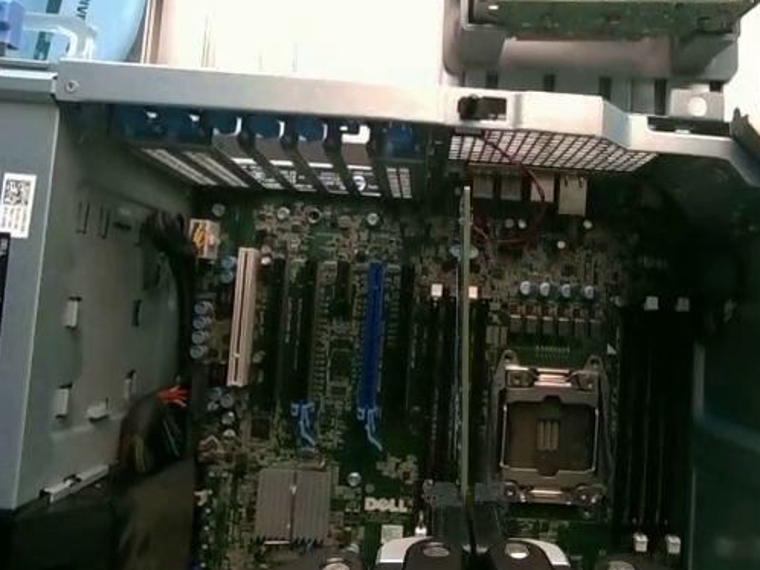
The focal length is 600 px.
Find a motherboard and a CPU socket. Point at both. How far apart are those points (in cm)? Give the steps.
Motherboard: at (325, 350), depth ≈ 38.6 cm
CPU socket: at (553, 430), depth ≈ 38.3 cm
Offset in the image plane ≈ 15.4 cm
Depth offset = 38.6 − 38.3 = 0.3 cm
Total distance = √(offset in the image plane² + depth offset²) = √(15.4² + 0.3²) = 15.4 cm
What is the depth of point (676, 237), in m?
0.397
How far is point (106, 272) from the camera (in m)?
0.292
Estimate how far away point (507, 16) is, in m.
0.365
